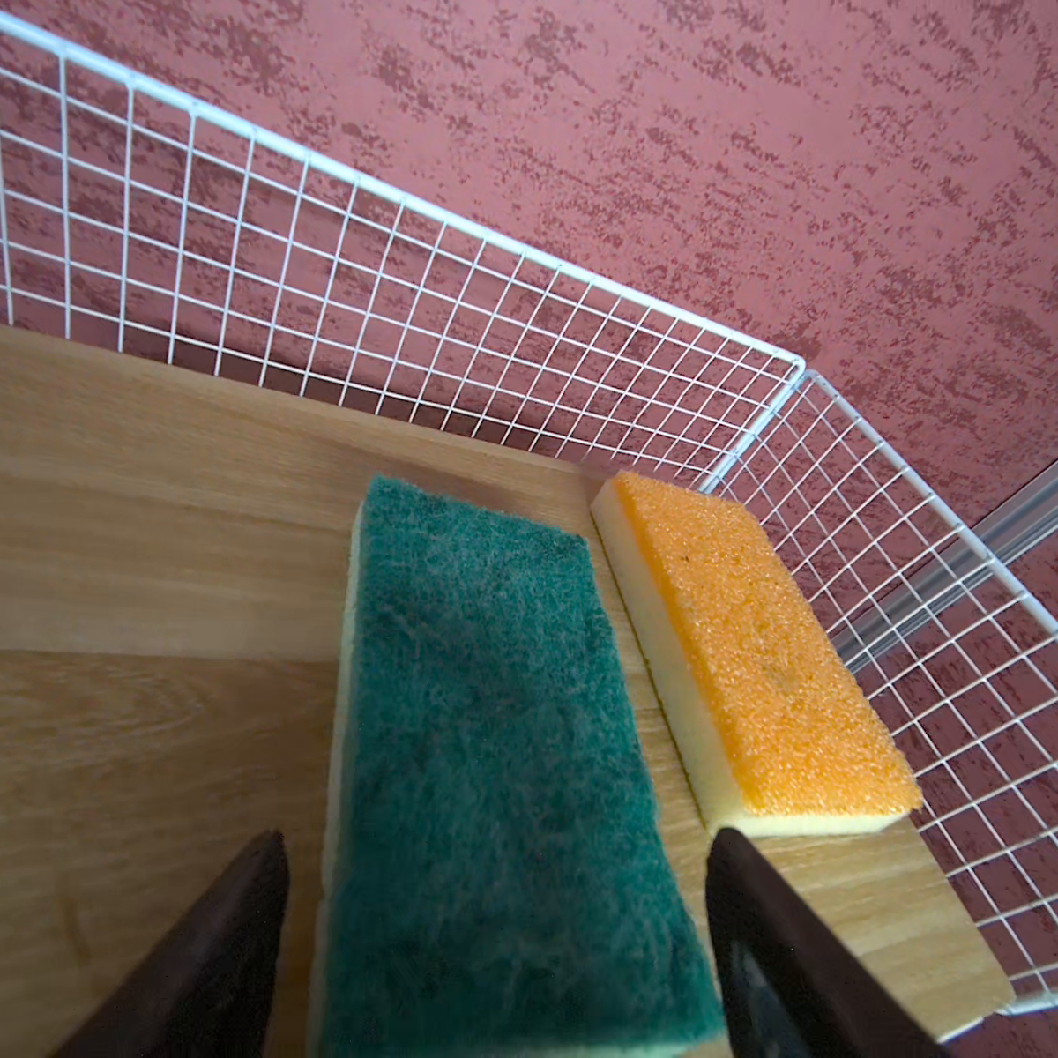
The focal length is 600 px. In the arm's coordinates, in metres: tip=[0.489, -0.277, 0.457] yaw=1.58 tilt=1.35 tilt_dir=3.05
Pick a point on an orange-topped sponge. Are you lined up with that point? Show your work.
Orange-topped sponge: pixel (793, 762)
Where the gripper would land if lowered straight down: (422, 934)
Error right in the image ≈ 0.093 m
Error up in the image ≈ 0.043 m
Image right, in the arm's axes = (cos(yaw), sin(yaw)) = (cos(1.58), sin(1.58)) = (-0.009, 1.000)
Image up, in the arm's axes = (-sin(yaw), cos(yaw)) = (-1.000, -0.009)
Move = error right · image right + error up · image up = 0.093 · (-0.009, 1.000) + 0.043 · (-1.000, -0.009) = (-0.044, 0.093) m
Target = tip + move = (0.489, -0.277) + (-0.044, 0.093) = (0.445, -0.184) m
Length of the move = √((-0.044)² + 0.093²) = 0.103 m
Lined up (within 0.02 m)? 0.103 ≥ 0.02, so no
